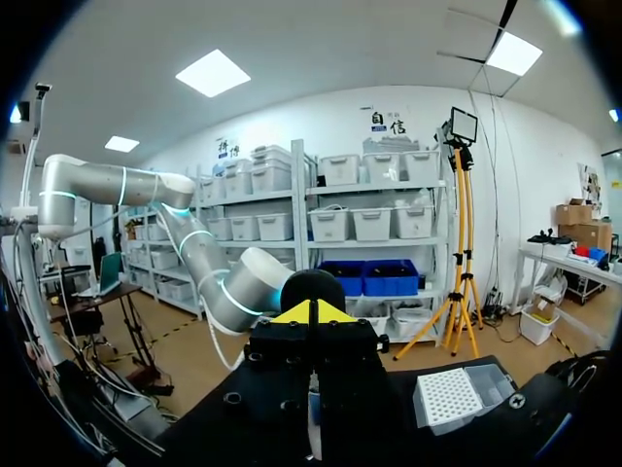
I want to know how far the surface at <208, 341> is from the surface at <396, 182>. 2.19 m
Give the depth of the surface at <253, 261> relative to the camera. 0.34 m
Compare the depth of the surface at <208, 341> and the surface at <212, 252>; which is closer to the camera? the surface at <212, 252>
Is the surface at <347, 258> nearer the camera than the surface at <396, 182> is? Yes or no? no
What is the Euclidean distance between the surface at <253, 261> and the surface at <473, 269>? 2.28 m
